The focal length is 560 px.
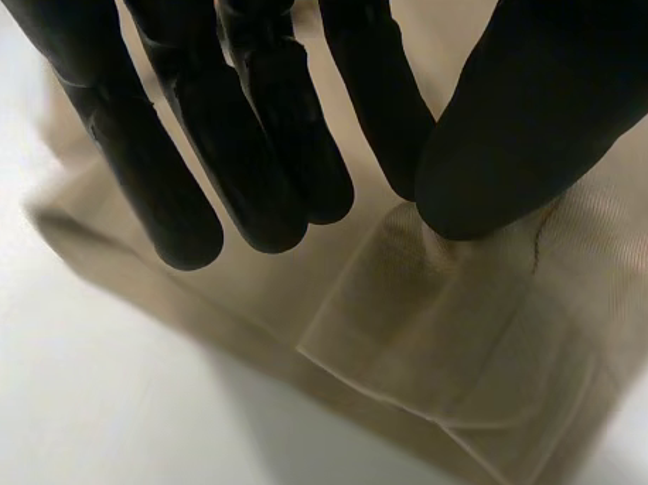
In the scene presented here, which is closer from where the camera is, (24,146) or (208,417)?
(208,417)

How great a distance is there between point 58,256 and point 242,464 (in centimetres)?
14.7

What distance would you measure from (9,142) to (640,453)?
38.8 cm

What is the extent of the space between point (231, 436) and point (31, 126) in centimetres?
29.1

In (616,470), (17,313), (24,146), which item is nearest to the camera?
(616,470)

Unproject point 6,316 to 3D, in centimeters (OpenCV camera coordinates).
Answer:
(-14.2, 3.3, 25.0)

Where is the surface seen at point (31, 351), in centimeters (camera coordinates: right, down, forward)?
(-12.0, 4.5, 22.9)

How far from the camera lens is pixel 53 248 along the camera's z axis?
267mm

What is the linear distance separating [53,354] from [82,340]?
14 mm

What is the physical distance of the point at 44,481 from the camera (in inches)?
7.40

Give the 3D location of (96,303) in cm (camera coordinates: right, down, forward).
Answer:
(-9.4, 2.5, 23.2)

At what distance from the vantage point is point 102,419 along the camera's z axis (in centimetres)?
19.5

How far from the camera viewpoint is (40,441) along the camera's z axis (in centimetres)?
19.9

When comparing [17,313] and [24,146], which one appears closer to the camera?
[17,313]

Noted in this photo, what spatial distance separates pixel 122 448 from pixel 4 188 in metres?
0.21

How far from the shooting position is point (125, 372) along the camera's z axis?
0.20 m

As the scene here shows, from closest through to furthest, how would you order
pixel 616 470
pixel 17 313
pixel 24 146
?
1. pixel 616 470
2. pixel 17 313
3. pixel 24 146

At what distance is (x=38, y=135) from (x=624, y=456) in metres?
0.36

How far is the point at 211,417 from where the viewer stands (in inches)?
7.24

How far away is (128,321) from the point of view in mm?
219

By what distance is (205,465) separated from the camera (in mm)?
175

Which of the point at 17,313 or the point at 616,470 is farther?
the point at 17,313

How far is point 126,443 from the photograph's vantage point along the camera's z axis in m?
0.19
